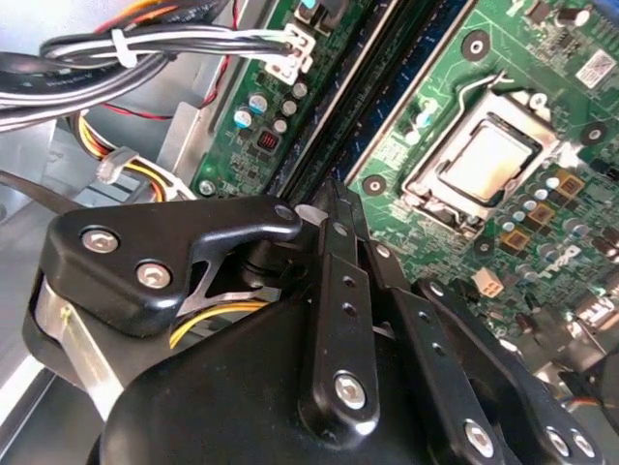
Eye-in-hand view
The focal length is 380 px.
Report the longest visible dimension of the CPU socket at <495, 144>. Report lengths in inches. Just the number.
2.8
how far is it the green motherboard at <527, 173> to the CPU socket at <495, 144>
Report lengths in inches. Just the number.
1.0
